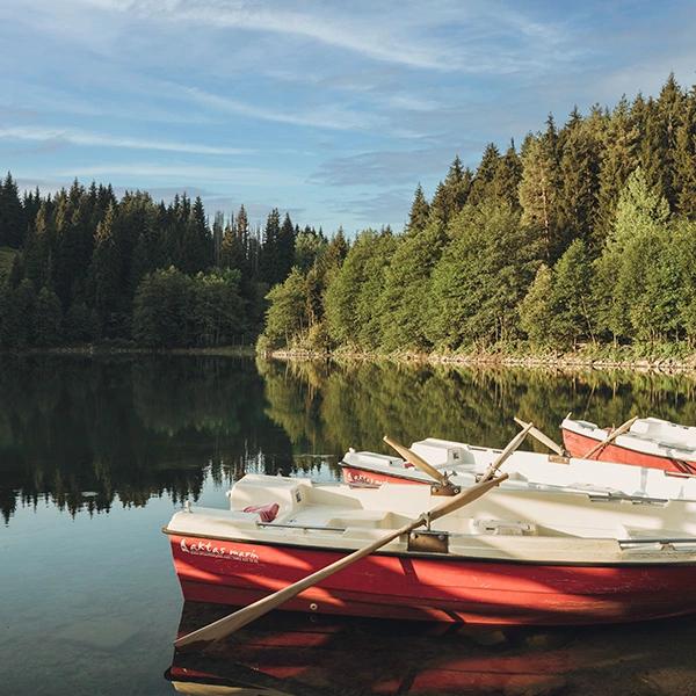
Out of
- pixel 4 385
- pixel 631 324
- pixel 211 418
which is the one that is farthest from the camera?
pixel 631 324

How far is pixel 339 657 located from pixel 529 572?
2.79m

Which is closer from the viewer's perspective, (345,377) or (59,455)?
(59,455)

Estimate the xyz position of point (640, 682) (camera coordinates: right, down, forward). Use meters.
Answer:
(3.57, 4.08, 8.93)

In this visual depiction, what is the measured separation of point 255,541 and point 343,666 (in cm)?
211

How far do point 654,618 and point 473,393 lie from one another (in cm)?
3159

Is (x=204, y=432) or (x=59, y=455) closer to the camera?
(x=59, y=455)

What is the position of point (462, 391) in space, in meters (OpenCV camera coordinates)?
(6.79, 2.59, 43.59)

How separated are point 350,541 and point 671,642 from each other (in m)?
4.58

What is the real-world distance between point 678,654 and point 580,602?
133 cm

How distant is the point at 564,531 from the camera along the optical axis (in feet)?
39.7

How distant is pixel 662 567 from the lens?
9.96 metres

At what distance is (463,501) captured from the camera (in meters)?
10.2

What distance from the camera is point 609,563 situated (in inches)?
387

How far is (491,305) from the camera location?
7431cm

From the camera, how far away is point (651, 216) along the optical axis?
72250 mm

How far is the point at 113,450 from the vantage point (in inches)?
1012

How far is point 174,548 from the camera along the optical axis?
10898 mm

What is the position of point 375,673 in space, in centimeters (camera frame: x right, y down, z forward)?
(35, 412, 928)

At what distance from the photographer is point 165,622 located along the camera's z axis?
10.9 meters

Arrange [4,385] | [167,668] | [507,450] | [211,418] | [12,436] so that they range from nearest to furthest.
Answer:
[167,668]
[507,450]
[12,436]
[211,418]
[4,385]

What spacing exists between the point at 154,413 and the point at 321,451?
13.6 meters
